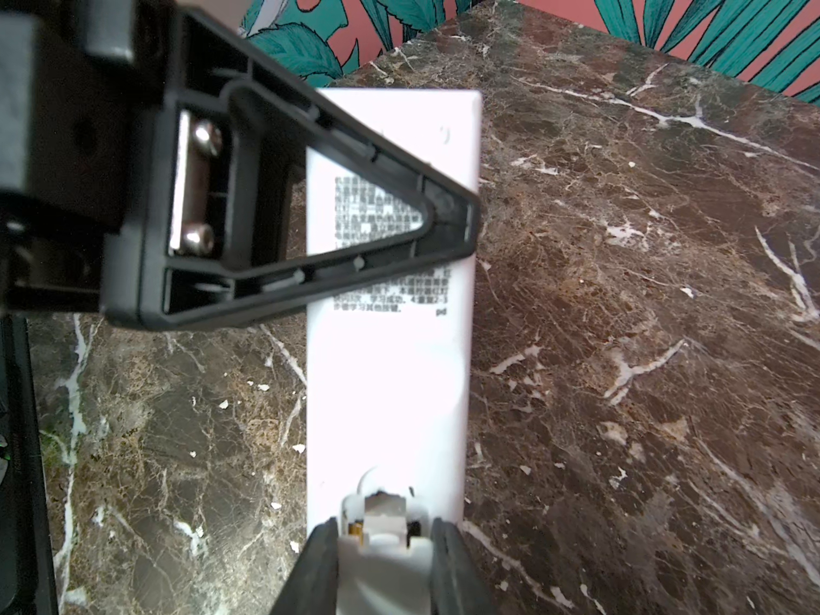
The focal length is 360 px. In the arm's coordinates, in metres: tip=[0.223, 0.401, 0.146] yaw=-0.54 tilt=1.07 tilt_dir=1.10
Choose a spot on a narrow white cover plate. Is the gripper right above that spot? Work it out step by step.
Narrow white cover plate: at (382, 584)
Going straight down, the gripper lands at: (377, 543)
Error right in the picture ~ 0.001 m
Error up in the picture ~ -0.009 m
Picture right, in the arm's axes = (cos(yaw), sin(yaw)) = (cos(-0.54), sin(-0.54)) = (0.858, -0.514)
Picture up, in the arm's axes = (-sin(yaw), cos(yaw)) = (0.514, 0.858)
Move = error right * picture right + error up * picture up = 0.001 * (0.858, -0.514) + (-0.009) * (0.514, 0.858) = (-0.004, -0.008) m
Goal = tip + move = (0.223, 0.401) + (-0.004, -0.008) = (0.219, 0.393) m
Distance to move = sqrt((-0.004)**2 + (-0.008)**2) = 0.009 m
Lined up (within 0.02 m)? 0.009 < 0.02, so yes
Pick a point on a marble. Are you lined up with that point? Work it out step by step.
Marble: at (260, 388)
Going straight down, the gripper lands at: (377, 543)
Error right in the picture ~ -0.107 m
Error up in the picture ~ 0.112 m
Picture right, in the arm's axes = (cos(yaw), sin(yaw)) = (cos(-0.54), sin(-0.54)) = (0.858, -0.514)
Picture up, in the arm's axes = (-sin(yaw), cos(yaw)) = (0.514, 0.858)
Move = error right * picture right + error up * picture up = -0.107 * (0.858, -0.514) + 0.112 * (0.514, 0.858) = (-0.034, 0.151) m
Goal = tip + move = (0.223, 0.401) + (-0.034, 0.151) = (0.189, 0.552) m
Distance to move = sqrt((-0.034)**2 + 0.151**2) = 0.155 m
Lined up (within 0.02 m)? 0.155 >= 0.02, so no
